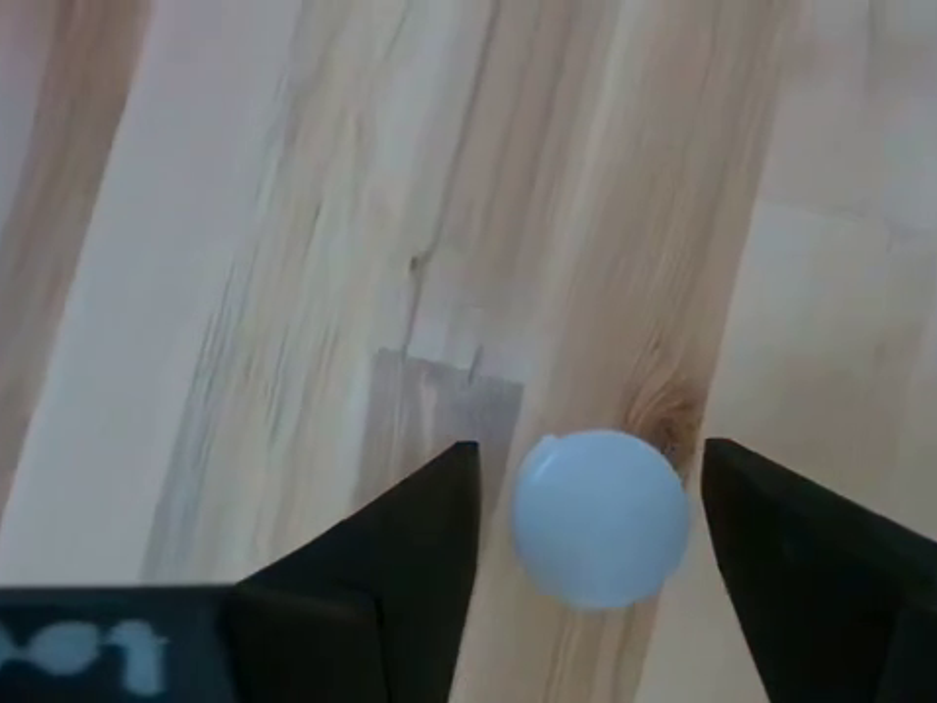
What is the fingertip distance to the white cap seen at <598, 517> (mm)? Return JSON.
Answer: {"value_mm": 17}
